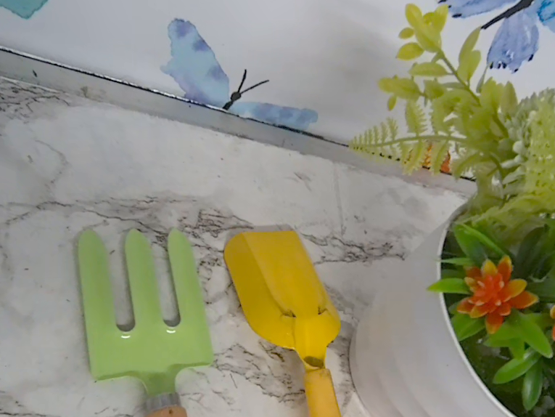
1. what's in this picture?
a green garden fork and a yellow shovel lie on a marble-patterned surface next to a white pot of greenery with an orange flower, with a butterfly-patterned backdrop behind them.
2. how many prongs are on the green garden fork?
three prongs
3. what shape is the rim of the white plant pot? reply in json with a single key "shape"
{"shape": "round"}
4. Does the green garden fork at <142, 309> or the point at <545, 266> sit farther from the camera?
Probably the green garden fork at <142, 309>.
